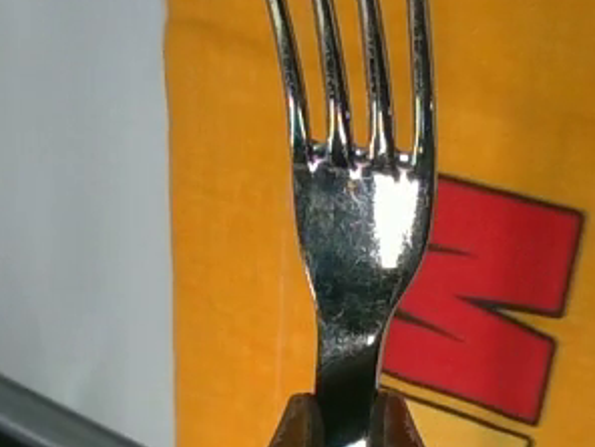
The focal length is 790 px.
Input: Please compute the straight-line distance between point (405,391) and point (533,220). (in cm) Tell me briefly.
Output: I get 7.9 cm.
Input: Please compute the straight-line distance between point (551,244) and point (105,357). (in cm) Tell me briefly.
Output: I get 20.0 cm.
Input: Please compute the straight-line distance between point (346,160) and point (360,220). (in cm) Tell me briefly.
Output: I get 1.0 cm.
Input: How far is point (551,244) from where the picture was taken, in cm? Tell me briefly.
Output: Roughly 21.5 cm from the viewpoint.
